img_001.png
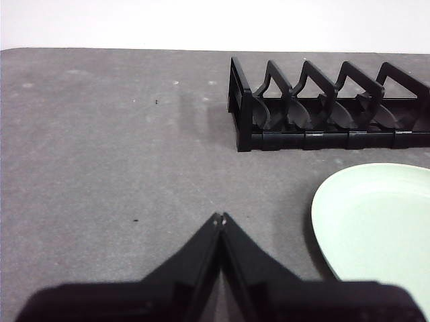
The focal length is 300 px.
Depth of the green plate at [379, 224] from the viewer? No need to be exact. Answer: ~28 cm
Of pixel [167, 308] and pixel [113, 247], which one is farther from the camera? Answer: pixel [113, 247]
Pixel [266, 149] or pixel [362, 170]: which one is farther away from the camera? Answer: pixel [266, 149]
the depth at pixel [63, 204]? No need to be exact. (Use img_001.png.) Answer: ~28 cm
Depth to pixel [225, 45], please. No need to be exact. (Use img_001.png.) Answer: ~70 cm
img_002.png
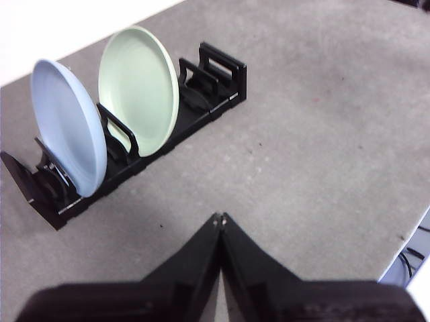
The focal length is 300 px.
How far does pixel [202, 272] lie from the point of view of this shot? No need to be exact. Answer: ~8 cm
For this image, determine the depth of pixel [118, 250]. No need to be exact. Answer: ~42 cm
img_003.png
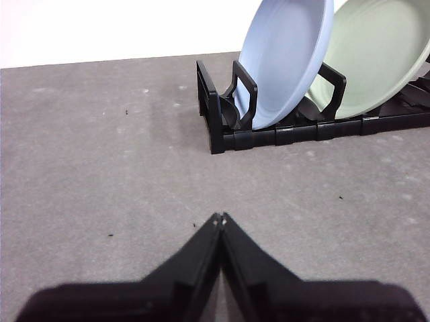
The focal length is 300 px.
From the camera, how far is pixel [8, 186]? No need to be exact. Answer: ~32 cm
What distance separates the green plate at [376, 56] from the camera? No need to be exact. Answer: ~39 cm
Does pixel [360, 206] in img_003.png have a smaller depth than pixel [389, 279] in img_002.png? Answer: yes
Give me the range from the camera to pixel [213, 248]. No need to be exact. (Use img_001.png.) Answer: ~11 cm
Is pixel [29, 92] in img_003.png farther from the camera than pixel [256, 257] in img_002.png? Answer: yes
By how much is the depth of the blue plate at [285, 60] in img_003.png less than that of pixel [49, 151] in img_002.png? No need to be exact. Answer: 7 cm
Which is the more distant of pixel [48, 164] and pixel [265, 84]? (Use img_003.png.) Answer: pixel [265, 84]
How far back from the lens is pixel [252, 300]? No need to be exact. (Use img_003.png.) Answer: ~7 cm
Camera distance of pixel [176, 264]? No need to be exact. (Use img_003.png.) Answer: ~9 cm
